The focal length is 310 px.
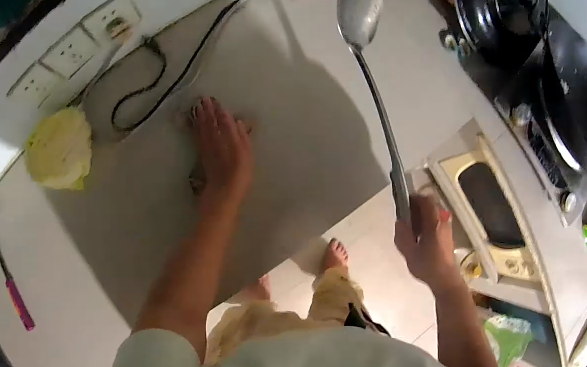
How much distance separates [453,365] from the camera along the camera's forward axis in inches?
13.23

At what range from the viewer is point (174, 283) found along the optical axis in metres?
0.323

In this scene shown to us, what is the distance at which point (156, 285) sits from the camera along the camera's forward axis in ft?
1.066

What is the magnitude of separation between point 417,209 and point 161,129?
40.7 centimetres

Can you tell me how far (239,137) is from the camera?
0.457 m

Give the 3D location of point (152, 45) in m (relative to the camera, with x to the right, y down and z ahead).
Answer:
(-0.266, -0.270, 0.499)

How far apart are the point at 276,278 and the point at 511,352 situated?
3.566 ft

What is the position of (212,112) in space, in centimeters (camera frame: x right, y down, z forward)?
(-12.7, -11.4, 46.7)

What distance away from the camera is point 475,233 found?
3.134 ft

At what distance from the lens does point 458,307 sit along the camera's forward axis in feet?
1.055

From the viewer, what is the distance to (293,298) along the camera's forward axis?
119.1cm

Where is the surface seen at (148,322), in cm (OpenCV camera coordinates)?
(-16.6, 15.8, 29.6)

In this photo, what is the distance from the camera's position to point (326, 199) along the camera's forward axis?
489 mm

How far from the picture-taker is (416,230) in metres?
0.362
